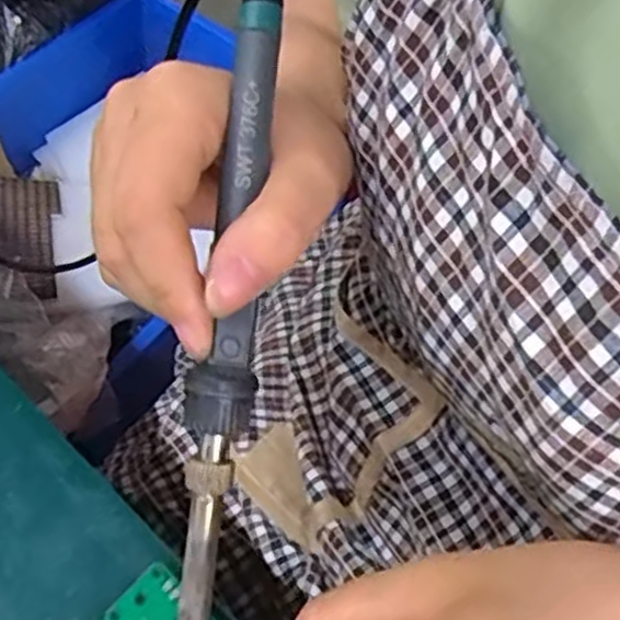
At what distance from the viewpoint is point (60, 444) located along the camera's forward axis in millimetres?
262

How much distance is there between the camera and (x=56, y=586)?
0.793ft

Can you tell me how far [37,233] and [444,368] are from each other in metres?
0.682

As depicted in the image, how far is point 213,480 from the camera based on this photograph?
0.715 ft

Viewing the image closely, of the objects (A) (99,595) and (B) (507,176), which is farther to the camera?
(A) (99,595)

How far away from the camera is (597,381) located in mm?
182

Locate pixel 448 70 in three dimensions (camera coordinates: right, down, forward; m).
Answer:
(0.036, -0.062, 0.204)

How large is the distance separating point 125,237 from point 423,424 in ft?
0.574

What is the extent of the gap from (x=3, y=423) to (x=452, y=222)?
0.158 meters

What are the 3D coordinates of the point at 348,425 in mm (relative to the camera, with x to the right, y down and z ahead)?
(16, 48, 352)

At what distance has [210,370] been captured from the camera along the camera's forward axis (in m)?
0.215

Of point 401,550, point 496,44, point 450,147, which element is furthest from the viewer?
point 401,550

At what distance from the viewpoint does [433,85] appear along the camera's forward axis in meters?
0.210

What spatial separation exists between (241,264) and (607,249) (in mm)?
85

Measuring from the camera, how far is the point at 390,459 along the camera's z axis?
0.335 metres

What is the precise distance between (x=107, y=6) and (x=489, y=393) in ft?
3.264

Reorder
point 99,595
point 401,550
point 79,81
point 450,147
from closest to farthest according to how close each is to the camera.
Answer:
point 450,147 < point 99,595 < point 401,550 < point 79,81

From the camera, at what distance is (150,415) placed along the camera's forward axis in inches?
18.92

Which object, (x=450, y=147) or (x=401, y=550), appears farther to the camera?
(x=401, y=550)

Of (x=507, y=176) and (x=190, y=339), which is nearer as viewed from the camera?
(x=507, y=176)

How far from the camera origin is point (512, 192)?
18.7cm

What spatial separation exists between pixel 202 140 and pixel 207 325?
1.93 inches

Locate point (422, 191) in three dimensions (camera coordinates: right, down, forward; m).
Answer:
(0.030, -0.033, 0.219)
